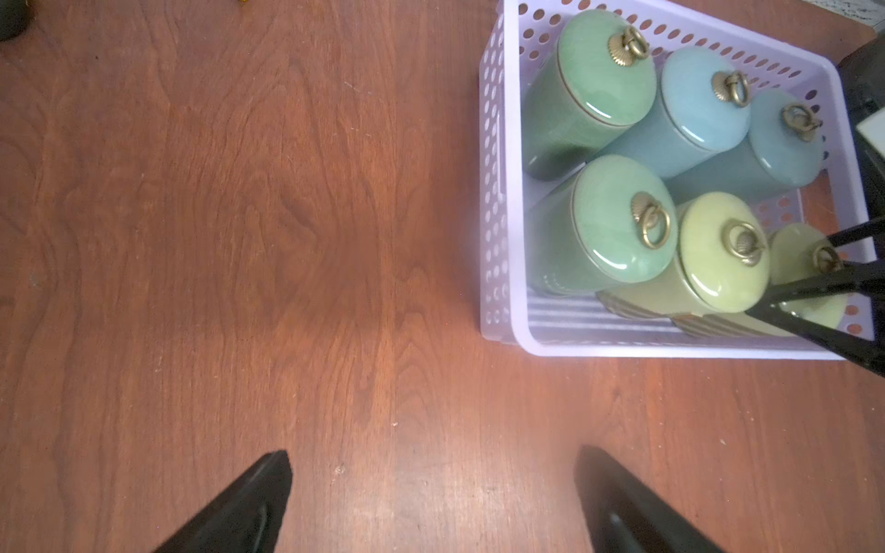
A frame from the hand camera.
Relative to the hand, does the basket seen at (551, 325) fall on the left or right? right
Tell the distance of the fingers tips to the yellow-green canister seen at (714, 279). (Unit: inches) 8.5 in
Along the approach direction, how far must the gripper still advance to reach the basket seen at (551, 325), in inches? 6.3 in
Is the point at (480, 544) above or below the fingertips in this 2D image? below
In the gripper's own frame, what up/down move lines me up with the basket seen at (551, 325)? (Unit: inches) down 2.5 in
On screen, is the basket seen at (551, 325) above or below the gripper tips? above
